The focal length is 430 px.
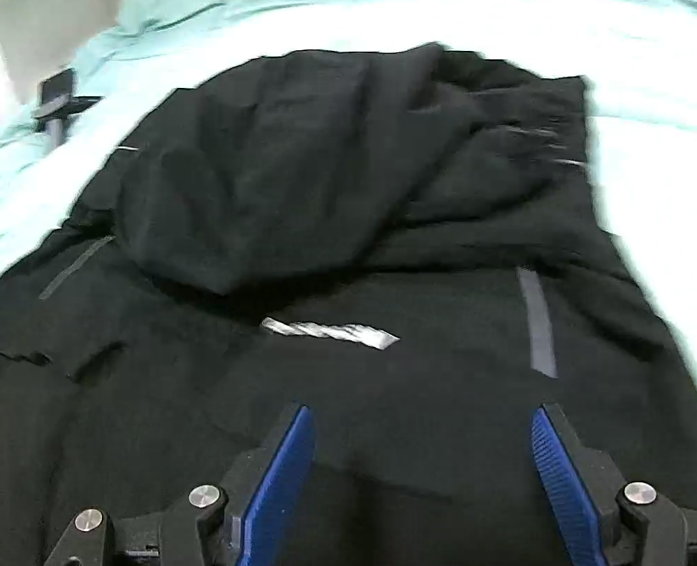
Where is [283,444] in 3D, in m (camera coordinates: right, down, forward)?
(-0.016, 0.038, 0.096)

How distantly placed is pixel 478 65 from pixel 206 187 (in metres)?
0.259

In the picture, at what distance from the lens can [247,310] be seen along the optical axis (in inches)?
9.23

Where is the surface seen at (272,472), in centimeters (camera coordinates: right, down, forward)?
(-1.8, 4.0, 8.6)

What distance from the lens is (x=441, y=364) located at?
0.186 meters

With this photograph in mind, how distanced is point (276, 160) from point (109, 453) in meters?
0.180

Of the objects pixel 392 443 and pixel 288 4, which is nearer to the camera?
pixel 392 443

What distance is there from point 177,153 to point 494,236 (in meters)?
0.206

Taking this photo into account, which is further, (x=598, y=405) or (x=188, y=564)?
(x=598, y=405)

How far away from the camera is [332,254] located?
23.1cm

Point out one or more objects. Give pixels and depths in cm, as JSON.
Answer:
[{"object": "white logo", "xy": [329, 333], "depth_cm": 20.7}, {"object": "jacket", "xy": [318, 269], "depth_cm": 23.0}]

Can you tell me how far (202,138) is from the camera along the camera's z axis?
0.847ft

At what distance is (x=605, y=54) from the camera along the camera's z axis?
1.478 feet

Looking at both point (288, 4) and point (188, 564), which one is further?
point (288, 4)

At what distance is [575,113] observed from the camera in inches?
11.76

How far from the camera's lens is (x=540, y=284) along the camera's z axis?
0.215 m

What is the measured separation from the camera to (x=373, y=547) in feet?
0.449

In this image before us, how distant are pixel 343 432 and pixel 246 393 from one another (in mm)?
52
